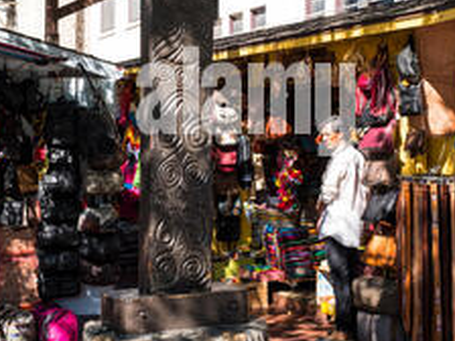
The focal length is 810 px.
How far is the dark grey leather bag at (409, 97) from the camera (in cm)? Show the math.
Opposite edges: (410, 83), (410, 116)
Real size ≈ 32.5 cm
Size in the image = 116 − 83 = 33 px
Distance from the camera = focal length × real size / size in the image = 810 × 32.5 / 33 = 797.7 cm
